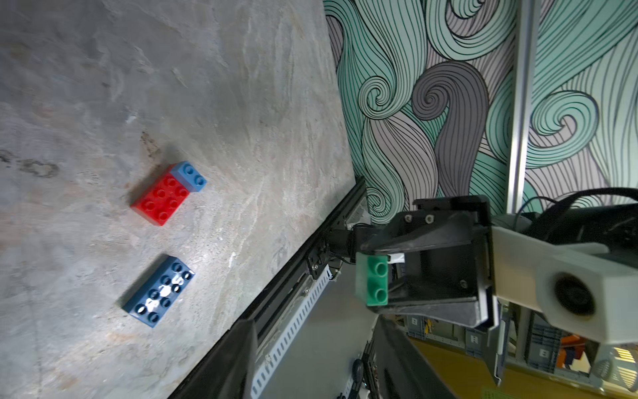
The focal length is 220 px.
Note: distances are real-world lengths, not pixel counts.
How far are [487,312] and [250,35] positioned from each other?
1.501 feet

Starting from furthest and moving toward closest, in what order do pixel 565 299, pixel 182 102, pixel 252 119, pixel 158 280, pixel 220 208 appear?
pixel 252 119 > pixel 220 208 > pixel 182 102 > pixel 158 280 > pixel 565 299

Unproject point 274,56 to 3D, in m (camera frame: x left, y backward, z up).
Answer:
(0.075, -0.414, 0.254)

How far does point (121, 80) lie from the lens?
22.9cm

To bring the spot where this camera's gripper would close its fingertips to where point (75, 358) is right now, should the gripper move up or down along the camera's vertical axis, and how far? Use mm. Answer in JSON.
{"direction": "down", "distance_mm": 81}

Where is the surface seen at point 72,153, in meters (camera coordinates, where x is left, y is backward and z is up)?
(0.218, -0.201, 0.042)

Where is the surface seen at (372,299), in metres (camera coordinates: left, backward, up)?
(-0.039, -0.153, -0.062)

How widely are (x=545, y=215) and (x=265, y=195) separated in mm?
352

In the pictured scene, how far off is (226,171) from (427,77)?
0.557 m

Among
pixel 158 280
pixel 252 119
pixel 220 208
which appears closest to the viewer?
pixel 158 280

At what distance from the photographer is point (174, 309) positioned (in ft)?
0.891

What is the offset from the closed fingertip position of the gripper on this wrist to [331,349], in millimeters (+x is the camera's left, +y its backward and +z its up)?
(-43, -486, -305)

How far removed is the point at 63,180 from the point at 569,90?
0.838 m

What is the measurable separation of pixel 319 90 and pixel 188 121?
0.345 metres

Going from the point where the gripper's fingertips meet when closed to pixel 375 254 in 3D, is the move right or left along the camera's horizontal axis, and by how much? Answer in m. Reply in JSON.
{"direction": "right", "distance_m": 0.043}

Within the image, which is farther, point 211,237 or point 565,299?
point 211,237

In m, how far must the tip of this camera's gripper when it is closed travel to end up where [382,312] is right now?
0.084

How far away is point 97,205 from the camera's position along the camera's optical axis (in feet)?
0.703

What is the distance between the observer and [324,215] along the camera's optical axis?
556 mm

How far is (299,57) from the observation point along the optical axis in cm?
47.6

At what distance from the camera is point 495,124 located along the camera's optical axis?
21.83 inches

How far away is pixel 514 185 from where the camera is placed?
1.858 feet

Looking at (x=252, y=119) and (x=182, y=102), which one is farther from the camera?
(x=252, y=119)

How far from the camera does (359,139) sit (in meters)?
0.724

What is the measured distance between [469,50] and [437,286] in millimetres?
583

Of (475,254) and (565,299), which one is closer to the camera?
(565,299)

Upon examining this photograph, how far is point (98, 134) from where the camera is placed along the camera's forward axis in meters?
0.215
